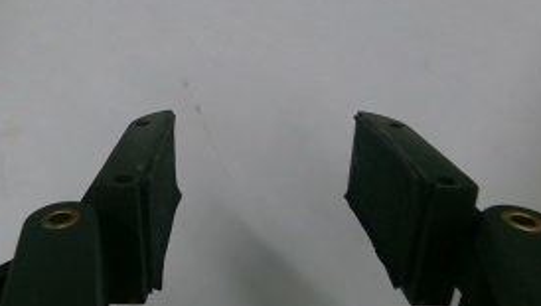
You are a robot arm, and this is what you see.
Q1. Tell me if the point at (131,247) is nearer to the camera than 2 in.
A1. No

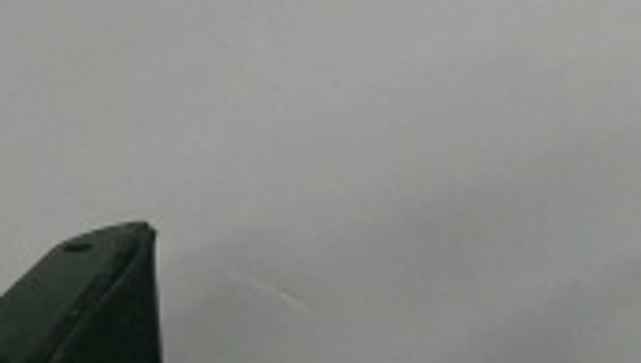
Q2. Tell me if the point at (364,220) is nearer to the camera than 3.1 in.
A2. No

